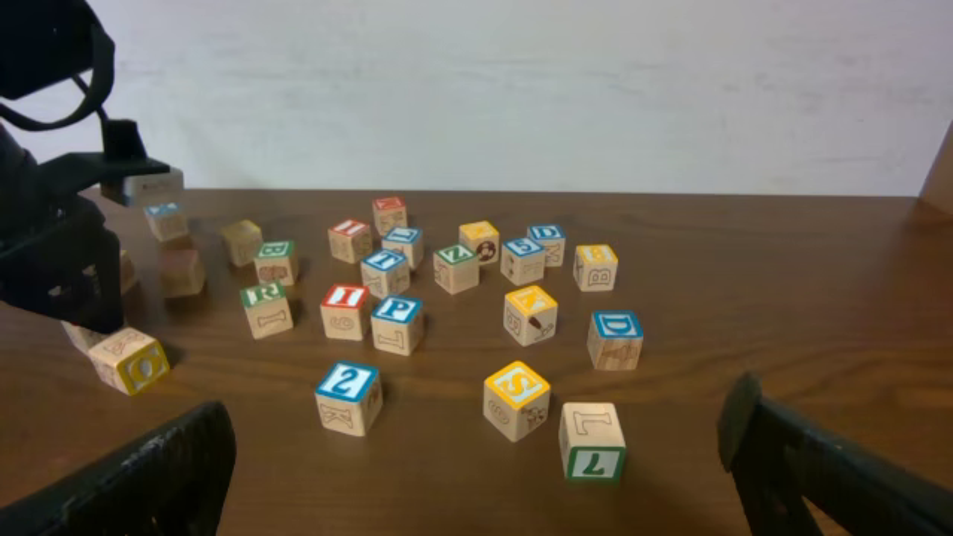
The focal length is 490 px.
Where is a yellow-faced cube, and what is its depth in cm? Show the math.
Pixel: (530, 305)
Opposite edges: (530, 286), (530, 343)
Span in pixels = 343 − 286 = 57 px
True span ≈ 4.2 cm
Distance from the camera = focal length × true span / span in pixels = 490 × 4.2 / 57 = 36.1 cm
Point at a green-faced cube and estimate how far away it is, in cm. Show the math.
Pixel: (454, 259)
Opposite edges: (435, 275), (479, 261)
Span in pixels = √((479 − 435)² + (275 − 261)²) = 46 px
True span ≈ 4.0 cm
Distance from the camera = focal length × true span / span in pixels = 490 × 4.0 / 46 = 42.6 cm
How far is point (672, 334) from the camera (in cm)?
37.3
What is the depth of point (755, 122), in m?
0.566
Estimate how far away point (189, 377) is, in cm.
33.6
